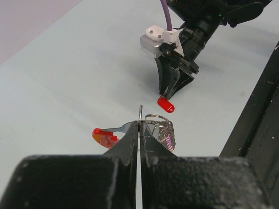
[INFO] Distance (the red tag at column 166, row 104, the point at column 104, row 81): 0.185 m
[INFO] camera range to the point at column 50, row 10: 0.598 m
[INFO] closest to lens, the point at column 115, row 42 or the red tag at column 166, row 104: the red tag at column 166, row 104
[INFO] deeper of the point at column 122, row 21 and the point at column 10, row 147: the point at column 122, row 21
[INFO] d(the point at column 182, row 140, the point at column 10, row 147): 0.411 m
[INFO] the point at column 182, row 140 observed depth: 0.374 m
